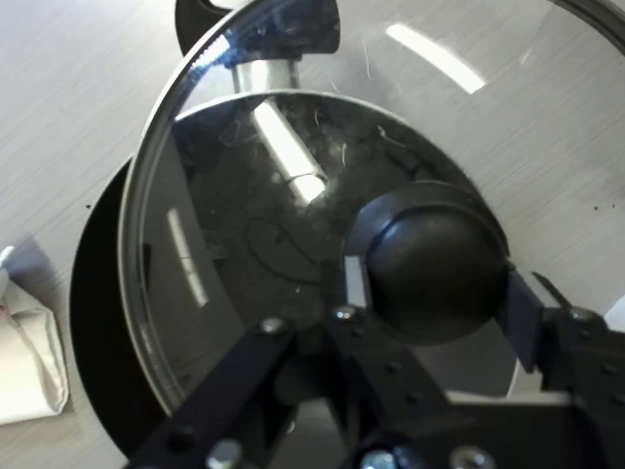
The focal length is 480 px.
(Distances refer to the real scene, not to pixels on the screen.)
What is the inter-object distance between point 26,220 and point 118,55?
5.70 inches

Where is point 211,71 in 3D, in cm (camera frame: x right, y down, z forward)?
(-4.2, -6.8, 20.3)

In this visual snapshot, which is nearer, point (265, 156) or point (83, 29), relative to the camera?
point (265, 156)

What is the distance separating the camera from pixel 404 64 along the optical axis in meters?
0.33

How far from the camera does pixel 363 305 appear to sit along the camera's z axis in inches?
5.12

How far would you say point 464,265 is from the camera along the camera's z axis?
151 millimetres

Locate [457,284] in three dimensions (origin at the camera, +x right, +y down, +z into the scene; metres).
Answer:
(0.047, 0.016, 0.151)

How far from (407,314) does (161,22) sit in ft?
0.96

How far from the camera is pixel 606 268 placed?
1.082 feet

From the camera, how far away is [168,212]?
0.21 meters

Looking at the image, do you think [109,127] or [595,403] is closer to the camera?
[595,403]

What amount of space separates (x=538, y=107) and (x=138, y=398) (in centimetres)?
31.6

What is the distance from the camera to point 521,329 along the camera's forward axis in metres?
0.14

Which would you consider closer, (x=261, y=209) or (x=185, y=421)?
(x=185, y=421)

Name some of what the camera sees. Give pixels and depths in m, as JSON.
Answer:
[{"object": "lid", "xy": [237, 195], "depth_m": 0.200}, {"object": "pot", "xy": [104, 312], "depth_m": 0.279}]

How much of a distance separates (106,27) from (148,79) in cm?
4.6

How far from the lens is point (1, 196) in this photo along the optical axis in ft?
1.25

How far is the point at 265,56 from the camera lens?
201 mm
